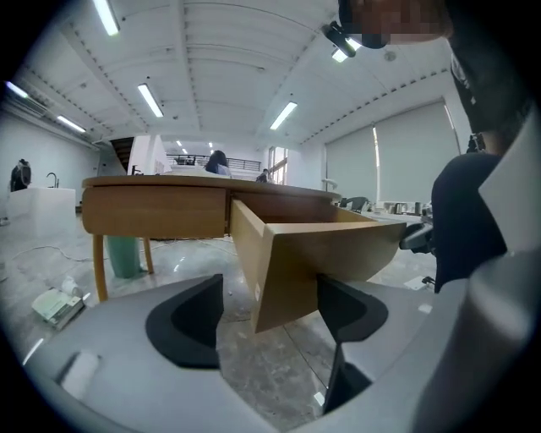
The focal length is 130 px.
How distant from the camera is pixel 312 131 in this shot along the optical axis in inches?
148.02

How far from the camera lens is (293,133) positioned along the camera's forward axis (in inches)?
157.09

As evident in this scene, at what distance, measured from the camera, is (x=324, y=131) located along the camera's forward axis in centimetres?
356.1

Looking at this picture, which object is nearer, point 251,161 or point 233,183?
point 233,183

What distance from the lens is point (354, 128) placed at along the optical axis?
270.0 centimetres

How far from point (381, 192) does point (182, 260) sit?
11.896 feet

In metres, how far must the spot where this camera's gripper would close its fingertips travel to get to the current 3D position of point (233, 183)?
0.218

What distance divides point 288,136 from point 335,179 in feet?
7.558

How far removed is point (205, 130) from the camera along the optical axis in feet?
11.562

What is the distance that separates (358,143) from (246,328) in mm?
4135

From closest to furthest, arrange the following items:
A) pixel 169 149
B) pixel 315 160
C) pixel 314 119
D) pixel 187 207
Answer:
pixel 187 207 → pixel 314 119 → pixel 315 160 → pixel 169 149

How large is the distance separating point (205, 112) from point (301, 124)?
283.7cm

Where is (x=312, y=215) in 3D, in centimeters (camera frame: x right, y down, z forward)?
(15.9, 0.5, 46.4)

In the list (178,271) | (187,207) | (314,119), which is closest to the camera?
(187,207)

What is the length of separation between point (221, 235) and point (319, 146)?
4651 mm

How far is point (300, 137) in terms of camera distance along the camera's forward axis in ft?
13.985

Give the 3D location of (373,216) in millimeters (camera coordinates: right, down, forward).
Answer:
(2225, 66, 2310)

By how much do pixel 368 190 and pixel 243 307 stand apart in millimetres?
3483

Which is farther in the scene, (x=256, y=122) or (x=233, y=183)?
(x=256, y=122)

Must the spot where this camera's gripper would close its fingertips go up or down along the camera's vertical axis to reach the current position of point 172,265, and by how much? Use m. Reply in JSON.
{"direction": "down", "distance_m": 0.275}

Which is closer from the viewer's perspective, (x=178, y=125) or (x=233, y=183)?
(x=233, y=183)

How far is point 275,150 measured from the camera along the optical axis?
685.8 cm

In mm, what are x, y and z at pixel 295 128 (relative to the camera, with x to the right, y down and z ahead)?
(837, -2802, 3670)

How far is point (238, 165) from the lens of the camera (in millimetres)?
6548

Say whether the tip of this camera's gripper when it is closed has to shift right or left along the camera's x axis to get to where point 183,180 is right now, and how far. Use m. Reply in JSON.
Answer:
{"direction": "left", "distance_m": 0.185}

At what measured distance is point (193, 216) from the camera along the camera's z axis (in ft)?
0.852

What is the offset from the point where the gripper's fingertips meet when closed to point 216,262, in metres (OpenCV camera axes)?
(-0.361, 0.273, 0.676)
